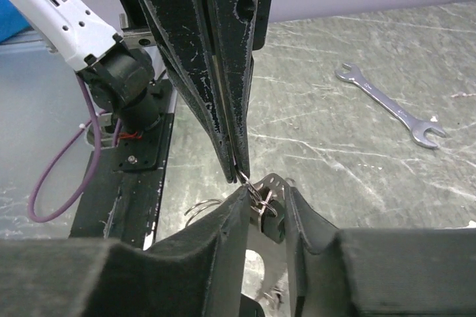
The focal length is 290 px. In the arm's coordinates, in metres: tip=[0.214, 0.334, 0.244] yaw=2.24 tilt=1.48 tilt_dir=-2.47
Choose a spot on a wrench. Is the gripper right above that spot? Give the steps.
Wrench: pixel (418, 125)
Spot straight below the gripper: (287, 284)
Error right in the image ≈ 0.211 m
Error up in the image ≈ 0.228 m
Image right, in the arm's axes = (cos(yaw), sin(yaw)) = (cos(2.24), sin(2.24)) = (-0.620, 0.784)
Image up, in the arm's axes = (-sin(yaw), cos(yaw)) = (-0.784, -0.620)
Move = error right · image right + error up · image up = 0.211 · (-0.620, 0.784) + 0.228 · (-0.784, -0.620) = (-0.310, 0.024) m
New position = tip + move = (0.214, 0.334) + (-0.310, 0.024) = (-0.096, 0.358) m
Length of the move = √((-0.310)² + 0.024²) = 0.311 m
Lined up (within 0.02 m)? 0.311 ≥ 0.02, so no
